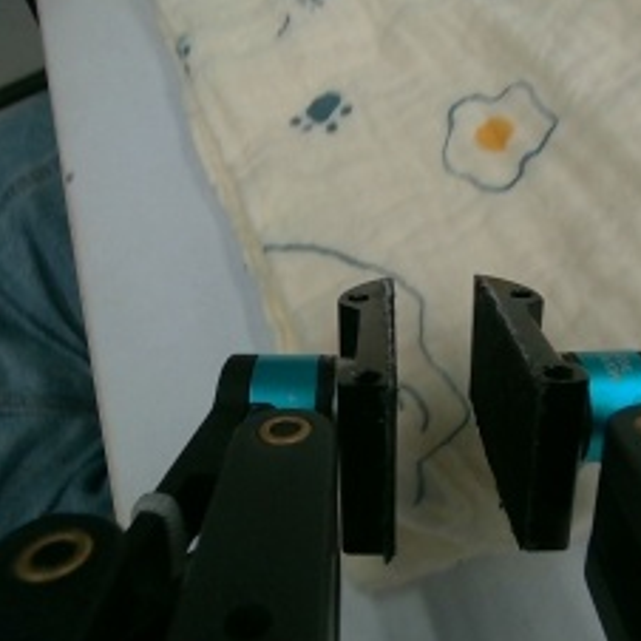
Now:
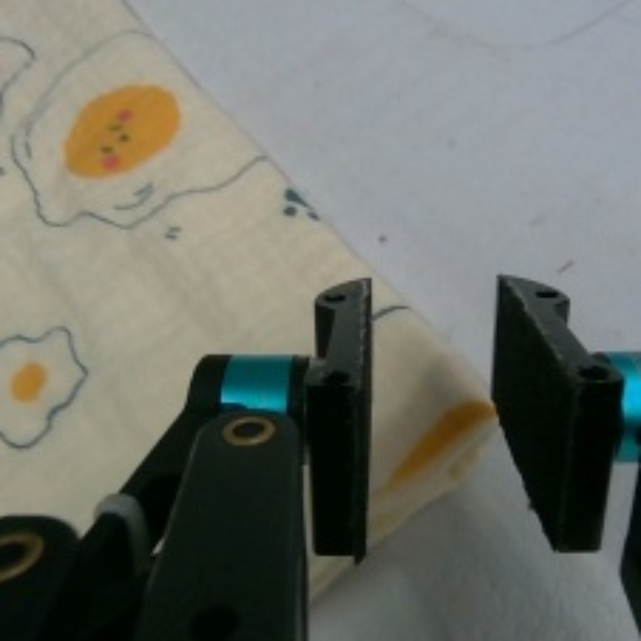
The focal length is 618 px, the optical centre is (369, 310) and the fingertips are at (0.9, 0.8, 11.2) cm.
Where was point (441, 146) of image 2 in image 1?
out of view
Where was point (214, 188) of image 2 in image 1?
out of view
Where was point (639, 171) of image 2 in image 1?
out of view
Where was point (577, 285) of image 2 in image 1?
out of view
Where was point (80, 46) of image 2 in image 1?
out of view
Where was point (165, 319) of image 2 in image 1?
[633, 57]
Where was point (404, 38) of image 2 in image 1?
out of view
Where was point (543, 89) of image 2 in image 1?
out of view
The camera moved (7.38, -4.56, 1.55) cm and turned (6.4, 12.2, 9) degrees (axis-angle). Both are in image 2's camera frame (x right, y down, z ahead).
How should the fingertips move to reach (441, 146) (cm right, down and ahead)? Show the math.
Match in image 1: out of view, so can't triangulate
Depth by eye ≈ 16.7 cm
Right of the camera = (x - centre x) × depth / focal length = (441 - 369) × 16.7 / 618 = 1.9 cm
Down from the camera = (y - centre y) × depth / focal length = (146 - 310) × 16.7 / 618 = -4.4 cm
Offset = (right, down, depth) - fingertips = (1.9, -4.4, 16.7) - (0.9, 0.8, 11.2) = (1.0, -5.2, 5.5) cm
Between the fingers? no
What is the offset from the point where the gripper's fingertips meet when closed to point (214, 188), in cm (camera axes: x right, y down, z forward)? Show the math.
Match in image 1: out of view, so can't triangulate
Depth by eye ≈ 16.7 cm
Right of the camera = (x - centre x) × depth / focal length = (214 - 369) × 16.7 / 618 = -4.2 cm
Down from the camera = (y - centre y) × depth / focal length = (188 - 310) × 16.7 / 618 = -3.3 cm
Offset = (right, down, depth) - fingertips = (-4.2, -3.3, 16.7) - (0.9, 0.8, 11.2) = (-5.1, -4.1, 5.5) cm
Between the fingers? no
